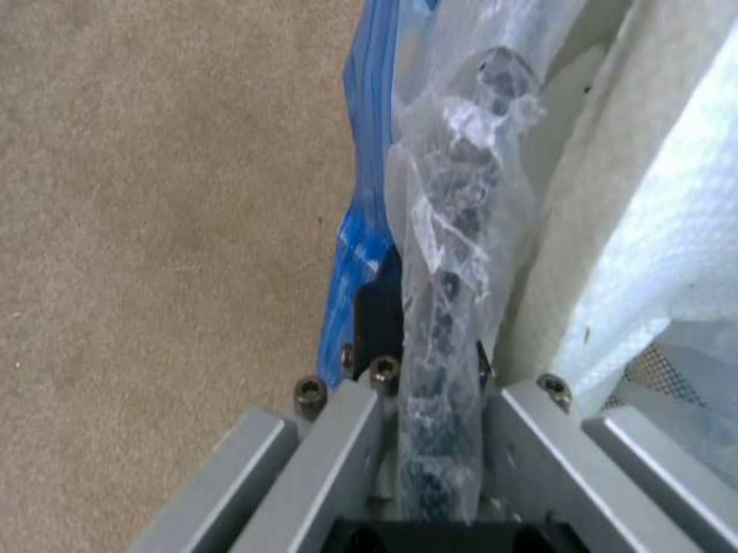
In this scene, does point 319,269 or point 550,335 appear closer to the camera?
point 550,335

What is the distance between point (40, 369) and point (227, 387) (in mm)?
176

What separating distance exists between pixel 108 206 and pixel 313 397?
0.404m

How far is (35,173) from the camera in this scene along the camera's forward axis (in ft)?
1.258

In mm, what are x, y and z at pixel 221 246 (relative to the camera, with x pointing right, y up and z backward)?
(-162, 27, -413)

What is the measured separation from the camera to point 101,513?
0.357m

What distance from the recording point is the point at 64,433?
0.359 metres

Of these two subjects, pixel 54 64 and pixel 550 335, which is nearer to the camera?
pixel 550 335

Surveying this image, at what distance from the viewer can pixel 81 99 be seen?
1.316ft

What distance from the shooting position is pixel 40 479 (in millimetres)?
350

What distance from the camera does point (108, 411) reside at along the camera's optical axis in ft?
1.213

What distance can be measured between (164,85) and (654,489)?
49.2 centimetres

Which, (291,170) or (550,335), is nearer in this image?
(550,335)

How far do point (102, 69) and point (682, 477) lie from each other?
20.90 inches

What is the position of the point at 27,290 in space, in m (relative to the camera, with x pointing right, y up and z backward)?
(-0.341, -0.008, -0.369)

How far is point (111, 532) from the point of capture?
1.169ft

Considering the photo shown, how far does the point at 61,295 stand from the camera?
0.375 meters
